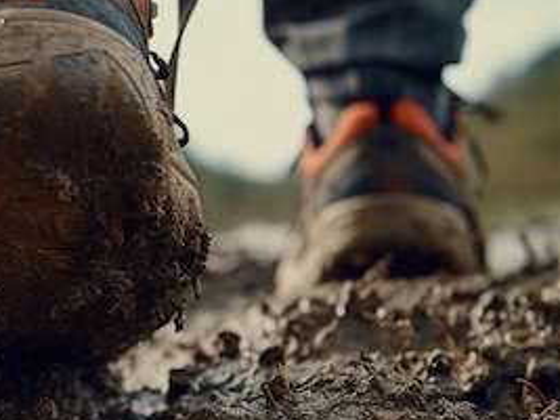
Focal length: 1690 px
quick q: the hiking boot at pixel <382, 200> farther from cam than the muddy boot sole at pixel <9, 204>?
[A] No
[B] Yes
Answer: [B] Yes
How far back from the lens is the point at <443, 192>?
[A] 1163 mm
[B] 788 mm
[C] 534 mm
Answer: [B] 788 mm
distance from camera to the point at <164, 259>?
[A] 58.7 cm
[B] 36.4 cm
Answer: [A] 58.7 cm
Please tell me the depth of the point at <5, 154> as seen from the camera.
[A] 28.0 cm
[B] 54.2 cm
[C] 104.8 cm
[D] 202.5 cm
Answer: [B] 54.2 cm
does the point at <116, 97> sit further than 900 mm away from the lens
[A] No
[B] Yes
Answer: [A] No
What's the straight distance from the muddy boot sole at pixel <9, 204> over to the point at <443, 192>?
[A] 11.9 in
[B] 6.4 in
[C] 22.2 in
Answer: [A] 11.9 in
